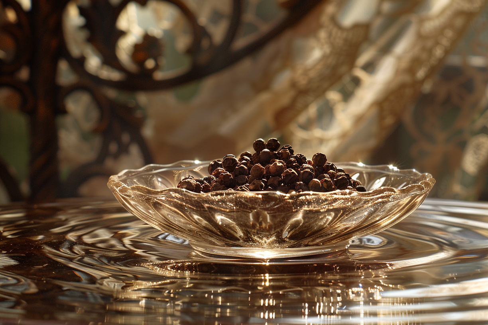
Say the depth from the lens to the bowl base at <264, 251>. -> Close to 12 in.
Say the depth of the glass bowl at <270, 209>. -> Close to 11 in.
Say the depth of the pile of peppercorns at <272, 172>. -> Close to 12 in.
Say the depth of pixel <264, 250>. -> Close to 12 in.
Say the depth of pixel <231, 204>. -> Close to 11 in.
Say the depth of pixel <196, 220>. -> Close to 11 in.
